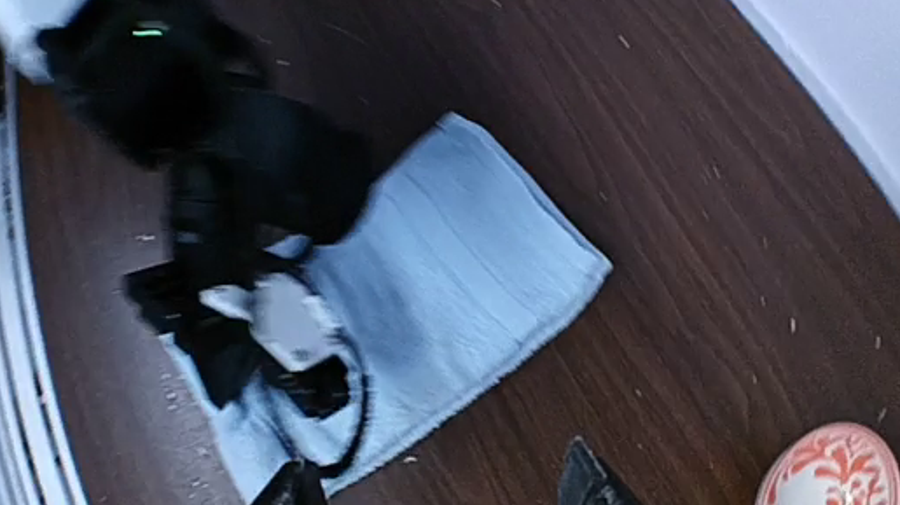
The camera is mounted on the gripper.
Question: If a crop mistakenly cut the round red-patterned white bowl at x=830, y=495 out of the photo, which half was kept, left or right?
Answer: Left.

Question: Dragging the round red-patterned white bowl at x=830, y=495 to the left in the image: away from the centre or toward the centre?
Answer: Toward the centre.

